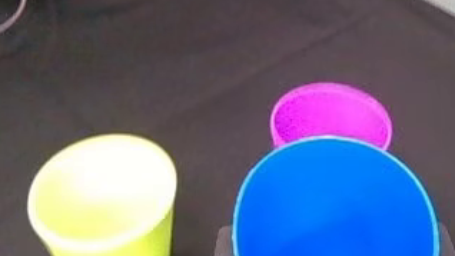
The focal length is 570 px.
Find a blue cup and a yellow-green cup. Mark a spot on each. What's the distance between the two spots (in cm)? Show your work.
Blue cup: at (336, 236), depth ≈ 18.8 cm
Yellow-green cup: at (100, 198), depth ≈ 27.8 cm
Offset across the image ≈ 11.1 cm
Depth offset = 27.8 − 18.8 = 9.0 cm
Distance = √(offset across the image² + depth offset²) = √(11.1² + 9.0²) = 14.3 cm
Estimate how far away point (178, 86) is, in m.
0.438
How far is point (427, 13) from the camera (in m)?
0.550
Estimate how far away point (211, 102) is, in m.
0.427
